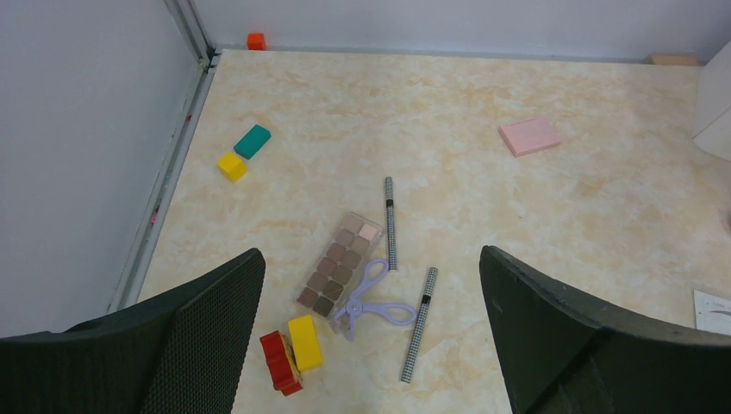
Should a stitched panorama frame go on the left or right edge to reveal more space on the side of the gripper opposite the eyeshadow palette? right
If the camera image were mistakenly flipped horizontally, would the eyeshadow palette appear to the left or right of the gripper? right
